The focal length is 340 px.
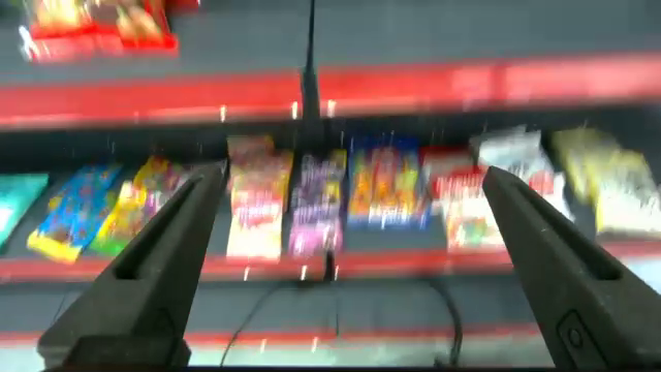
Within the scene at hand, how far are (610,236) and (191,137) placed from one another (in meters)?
0.94

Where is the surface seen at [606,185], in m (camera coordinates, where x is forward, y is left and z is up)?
(0.702, -0.574, 0.017)

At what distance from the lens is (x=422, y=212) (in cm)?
67.8

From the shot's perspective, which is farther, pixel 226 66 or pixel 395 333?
pixel 395 333

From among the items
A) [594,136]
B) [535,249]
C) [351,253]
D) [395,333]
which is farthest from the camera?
[395,333]

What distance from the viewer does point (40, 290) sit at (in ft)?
3.10

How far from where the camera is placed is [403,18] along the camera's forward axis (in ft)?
1.31

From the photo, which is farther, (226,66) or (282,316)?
(282,316)

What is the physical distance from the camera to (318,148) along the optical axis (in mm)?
807

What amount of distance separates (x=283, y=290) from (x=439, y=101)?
0.82 meters

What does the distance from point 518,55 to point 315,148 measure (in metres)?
0.53

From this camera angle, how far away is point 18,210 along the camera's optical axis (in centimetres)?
83.2

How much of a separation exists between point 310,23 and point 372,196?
0.38m

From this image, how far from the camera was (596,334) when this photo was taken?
7.8 cm

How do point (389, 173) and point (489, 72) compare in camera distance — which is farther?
point (389, 173)

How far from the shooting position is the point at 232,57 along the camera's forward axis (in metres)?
0.37

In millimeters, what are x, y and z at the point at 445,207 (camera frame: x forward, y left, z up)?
(688, -233, -28)

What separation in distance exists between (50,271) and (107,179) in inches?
9.54

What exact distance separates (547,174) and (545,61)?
45.1 centimetres

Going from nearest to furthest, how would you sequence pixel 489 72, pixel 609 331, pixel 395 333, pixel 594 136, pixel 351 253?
pixel 609 331, pixel 489 72, pixel 351 253, pixel 594 136, pixel 395 333

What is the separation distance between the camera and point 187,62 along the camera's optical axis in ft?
1.21

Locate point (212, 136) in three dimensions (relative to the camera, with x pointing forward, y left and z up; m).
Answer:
(0.823, 0.289, 0.137)

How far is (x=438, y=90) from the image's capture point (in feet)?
1.14
